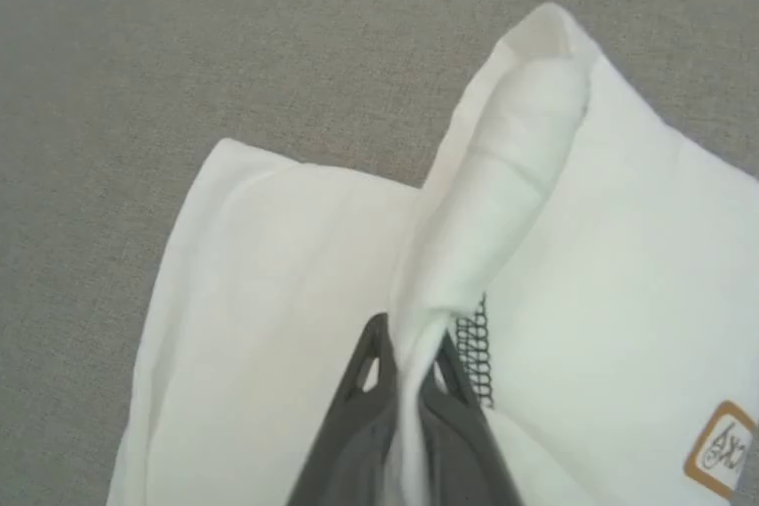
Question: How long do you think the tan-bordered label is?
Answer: Roughly 1.0 inches.

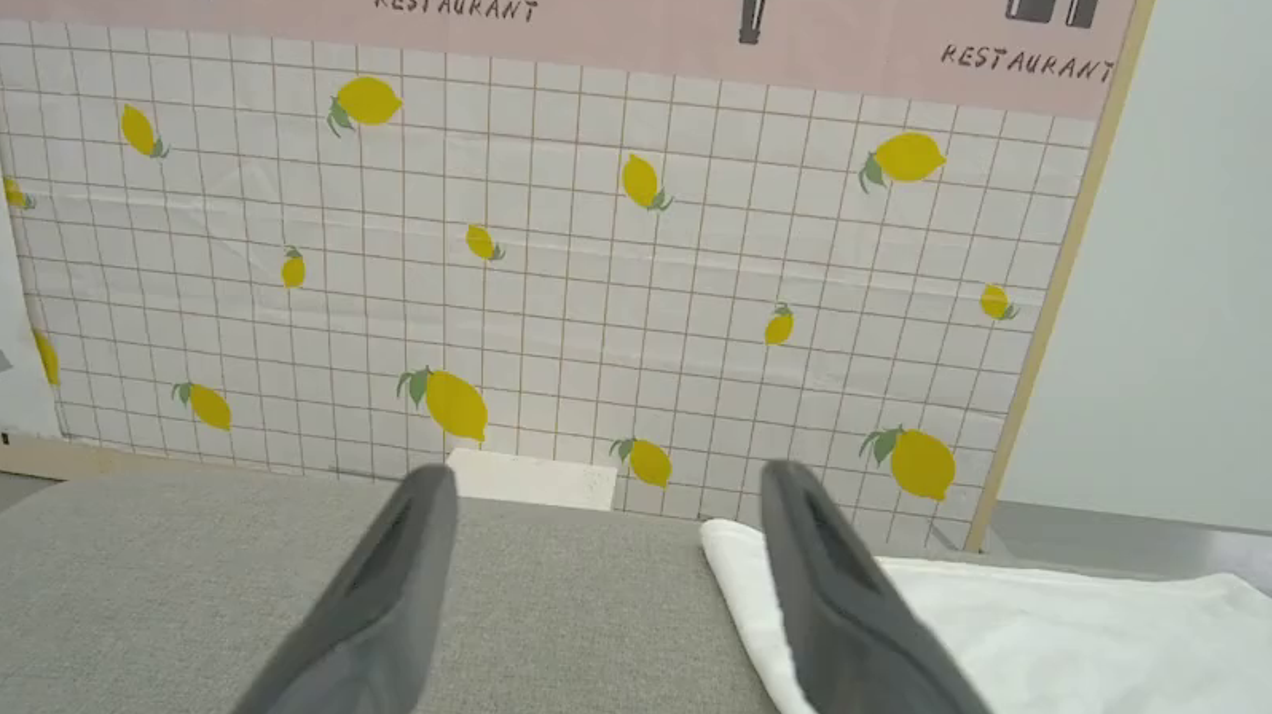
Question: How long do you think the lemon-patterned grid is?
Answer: Roughly 49.3 inches.

